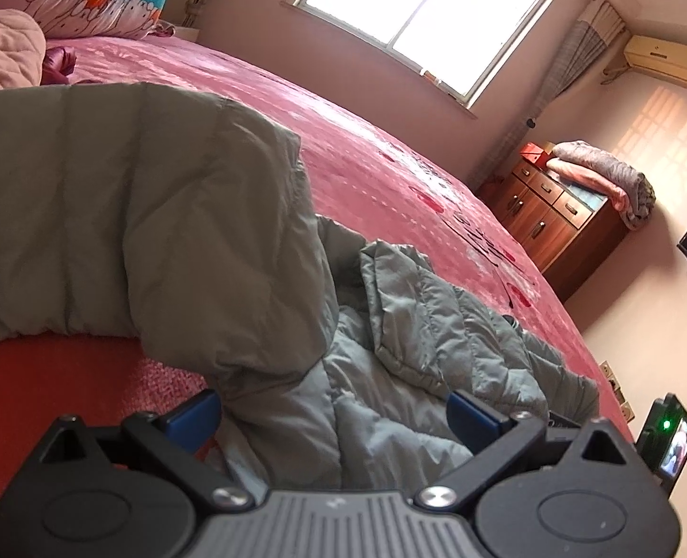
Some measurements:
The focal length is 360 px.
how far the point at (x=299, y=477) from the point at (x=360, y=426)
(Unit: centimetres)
3.9 centimeters

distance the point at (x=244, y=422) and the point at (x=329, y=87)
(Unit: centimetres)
252.4 centimeters

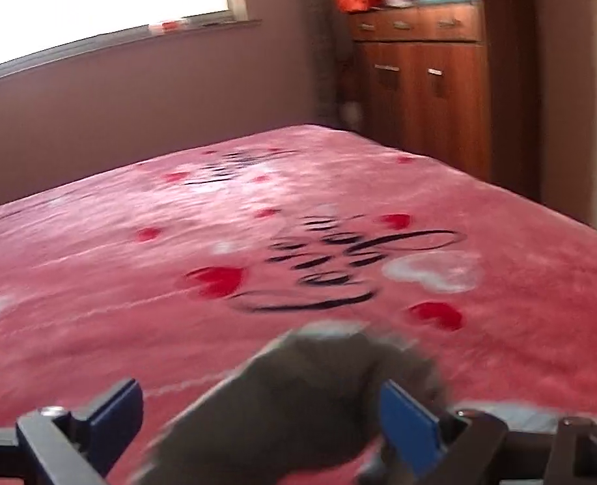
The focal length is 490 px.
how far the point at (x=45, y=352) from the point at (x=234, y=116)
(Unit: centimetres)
216.7 centimeters

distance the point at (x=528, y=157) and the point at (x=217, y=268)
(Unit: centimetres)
157.9 centimeters

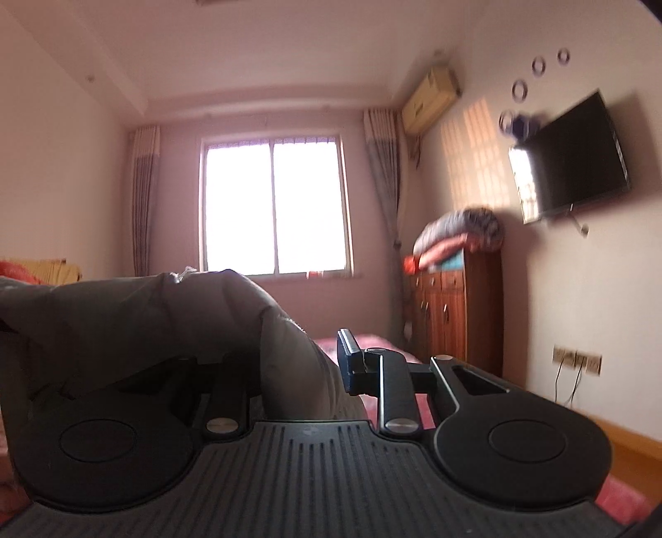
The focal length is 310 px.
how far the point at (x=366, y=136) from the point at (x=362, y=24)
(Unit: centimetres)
126.2 centimeters

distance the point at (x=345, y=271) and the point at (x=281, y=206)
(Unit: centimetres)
90.5 centimeters

